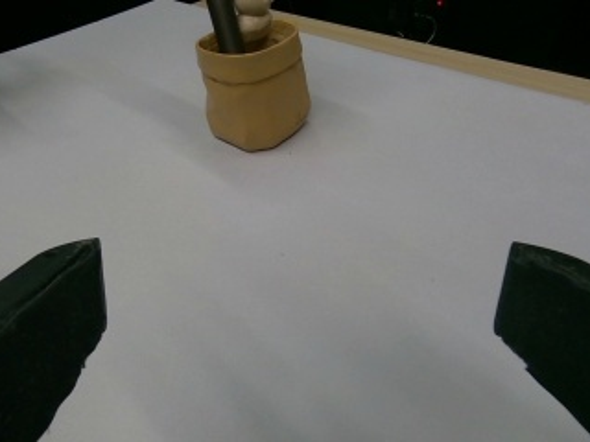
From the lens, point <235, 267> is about 23.1 cm away.
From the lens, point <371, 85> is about 37.7 cm away.
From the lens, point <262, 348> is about 19.4 cm away.
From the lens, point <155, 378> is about 18.4 cm away.
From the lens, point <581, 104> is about 34.0 cm away.
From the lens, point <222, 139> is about 32.0 cm away.
